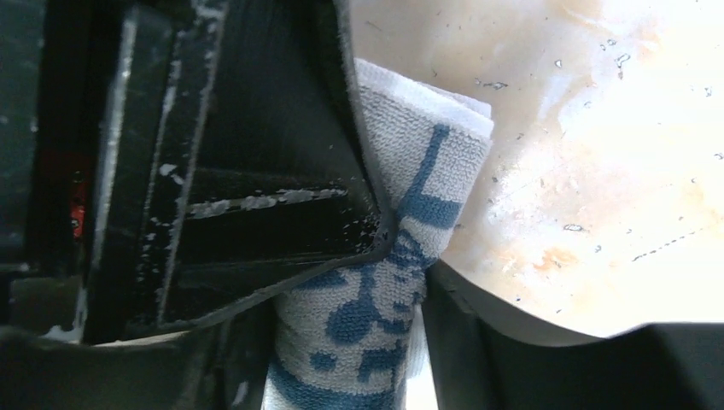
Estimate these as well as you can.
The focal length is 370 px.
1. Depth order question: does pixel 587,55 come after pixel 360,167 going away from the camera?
Yes.
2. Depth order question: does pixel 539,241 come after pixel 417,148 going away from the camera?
Yes.
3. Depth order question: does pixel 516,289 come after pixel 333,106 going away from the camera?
Yes.
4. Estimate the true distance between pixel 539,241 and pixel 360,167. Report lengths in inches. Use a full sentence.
A string stretched from pixel 539,241 to pixel 360,167 would measure 3.5 in.
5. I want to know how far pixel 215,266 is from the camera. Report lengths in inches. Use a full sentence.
The depth at pixel 215,266 is 2.8 in.
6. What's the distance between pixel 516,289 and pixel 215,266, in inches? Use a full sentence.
Measured in 3D, the distance from pixel 516,289 to pixel 215,266 is 4.8 in.
